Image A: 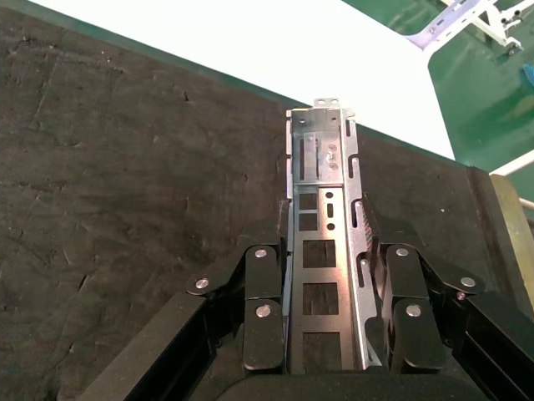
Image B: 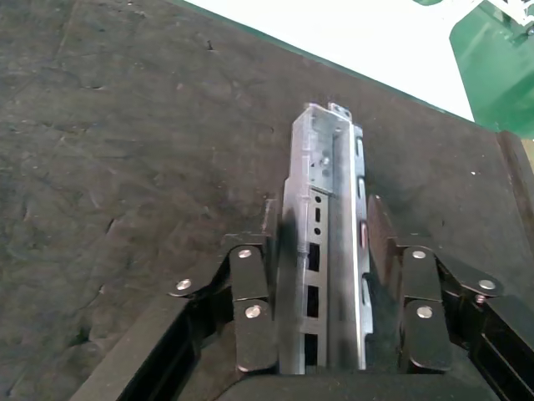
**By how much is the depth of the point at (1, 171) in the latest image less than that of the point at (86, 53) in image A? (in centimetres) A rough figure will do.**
5

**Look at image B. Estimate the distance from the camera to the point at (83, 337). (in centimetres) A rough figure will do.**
13

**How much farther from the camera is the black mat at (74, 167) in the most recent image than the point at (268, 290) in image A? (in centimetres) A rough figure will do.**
5

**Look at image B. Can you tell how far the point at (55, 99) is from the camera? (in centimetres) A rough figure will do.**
16

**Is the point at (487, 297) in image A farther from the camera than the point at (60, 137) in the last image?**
No.

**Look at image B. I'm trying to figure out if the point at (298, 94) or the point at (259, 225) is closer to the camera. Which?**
point at (259, 225)

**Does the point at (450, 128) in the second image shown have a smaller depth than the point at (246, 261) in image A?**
No.

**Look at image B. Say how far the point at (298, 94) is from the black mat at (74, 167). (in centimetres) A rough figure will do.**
12

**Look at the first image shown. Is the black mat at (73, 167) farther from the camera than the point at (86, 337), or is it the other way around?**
black mat at (73, 167)

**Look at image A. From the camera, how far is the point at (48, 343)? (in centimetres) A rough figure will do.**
14

